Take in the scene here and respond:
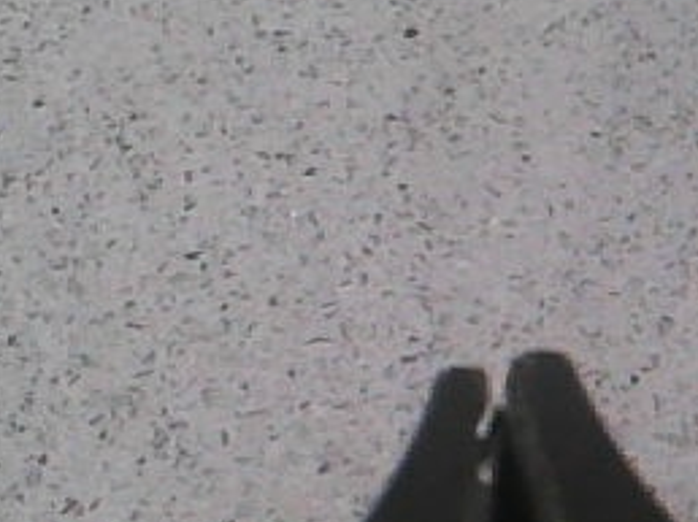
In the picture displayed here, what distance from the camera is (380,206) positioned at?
11.00 inches

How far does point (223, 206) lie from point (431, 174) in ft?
0.144

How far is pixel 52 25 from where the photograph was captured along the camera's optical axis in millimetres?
306

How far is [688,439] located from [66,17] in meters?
0.165

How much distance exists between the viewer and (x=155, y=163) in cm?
28.7

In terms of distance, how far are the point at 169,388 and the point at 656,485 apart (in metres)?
0.093

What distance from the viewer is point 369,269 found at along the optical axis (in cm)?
27.3

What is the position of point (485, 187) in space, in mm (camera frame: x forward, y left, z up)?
(281, -29, 15)

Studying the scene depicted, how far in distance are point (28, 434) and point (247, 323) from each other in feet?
0.144

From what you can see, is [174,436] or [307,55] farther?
[307,55]

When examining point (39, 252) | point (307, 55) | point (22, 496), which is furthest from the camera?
point (307, 55)

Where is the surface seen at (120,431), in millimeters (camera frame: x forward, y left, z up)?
(258, 42, -31)

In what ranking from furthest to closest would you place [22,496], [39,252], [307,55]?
[307,55], [39,252], [22,496]

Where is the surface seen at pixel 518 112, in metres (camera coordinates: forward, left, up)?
(0.290, -0.037, 0.032)

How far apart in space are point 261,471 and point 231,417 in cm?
1.2

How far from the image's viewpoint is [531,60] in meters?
0.297

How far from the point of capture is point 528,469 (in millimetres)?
95

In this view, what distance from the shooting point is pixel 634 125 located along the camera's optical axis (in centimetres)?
28.7

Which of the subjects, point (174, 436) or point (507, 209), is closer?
point (174, 436)

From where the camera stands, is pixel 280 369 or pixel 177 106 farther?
pixel 177 106

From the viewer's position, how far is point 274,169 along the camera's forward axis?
0.936 feet

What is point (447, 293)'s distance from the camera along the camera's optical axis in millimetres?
269

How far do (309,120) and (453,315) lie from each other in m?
0.056
